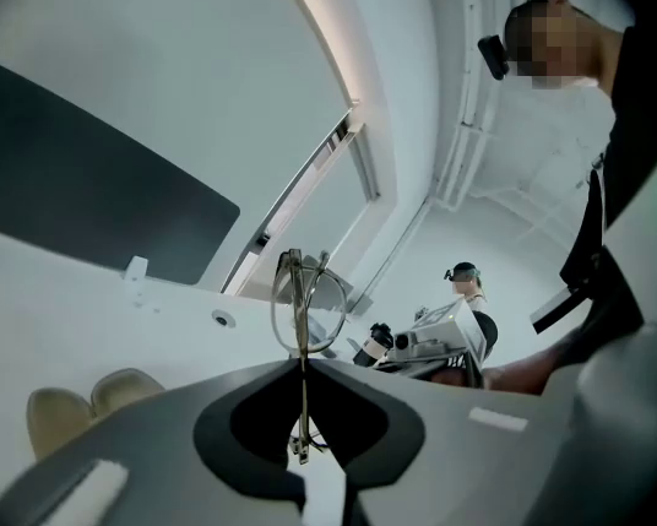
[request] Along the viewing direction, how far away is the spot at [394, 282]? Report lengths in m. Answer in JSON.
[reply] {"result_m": 2.61}
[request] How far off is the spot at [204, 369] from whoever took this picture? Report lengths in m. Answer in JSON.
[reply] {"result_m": 0.24}
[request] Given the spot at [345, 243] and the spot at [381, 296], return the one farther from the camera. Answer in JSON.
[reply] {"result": "spot at [381, 296]"}
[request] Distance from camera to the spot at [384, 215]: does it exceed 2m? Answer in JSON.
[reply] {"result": false}
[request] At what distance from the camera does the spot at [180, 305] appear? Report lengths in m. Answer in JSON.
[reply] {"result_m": 0.32}
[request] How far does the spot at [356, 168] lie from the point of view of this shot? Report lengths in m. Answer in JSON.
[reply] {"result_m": 1.10}
